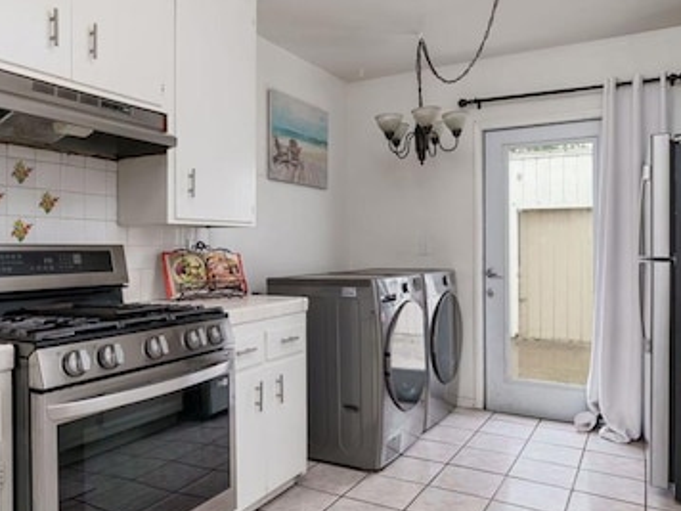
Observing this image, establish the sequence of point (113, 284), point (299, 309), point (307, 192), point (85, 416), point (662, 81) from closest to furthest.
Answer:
point (85, 416), point (113, 284), point (299, 309), point (662, 81), point (307, 192)

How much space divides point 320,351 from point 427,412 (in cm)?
91

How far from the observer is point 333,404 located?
10.4ft

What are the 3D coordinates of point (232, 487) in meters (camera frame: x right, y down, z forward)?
(-0.42, 0.88, 2.26)

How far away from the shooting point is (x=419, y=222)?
171 inches

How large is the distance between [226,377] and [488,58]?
9.62ft

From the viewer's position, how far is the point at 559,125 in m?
3.87

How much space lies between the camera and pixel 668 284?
272 centimetres

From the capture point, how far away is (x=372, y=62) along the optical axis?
404 cm

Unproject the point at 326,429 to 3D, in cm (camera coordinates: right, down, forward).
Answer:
(-8, 94, 321)

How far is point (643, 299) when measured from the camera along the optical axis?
289cm

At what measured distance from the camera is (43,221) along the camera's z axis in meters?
2.26

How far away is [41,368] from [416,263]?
10.3 feet

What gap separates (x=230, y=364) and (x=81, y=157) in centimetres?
107

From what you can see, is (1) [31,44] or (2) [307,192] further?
(2) [307,192]

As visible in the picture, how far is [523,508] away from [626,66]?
8.66ft

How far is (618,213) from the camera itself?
360cm

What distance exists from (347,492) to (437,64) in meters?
2.82

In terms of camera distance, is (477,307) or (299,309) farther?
(477,307)

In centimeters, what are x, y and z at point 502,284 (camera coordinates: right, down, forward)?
(110, 19, 410)

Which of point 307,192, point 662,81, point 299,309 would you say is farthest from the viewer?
point 307,192

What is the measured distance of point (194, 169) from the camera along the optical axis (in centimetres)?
254

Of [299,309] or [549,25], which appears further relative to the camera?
[549,25]
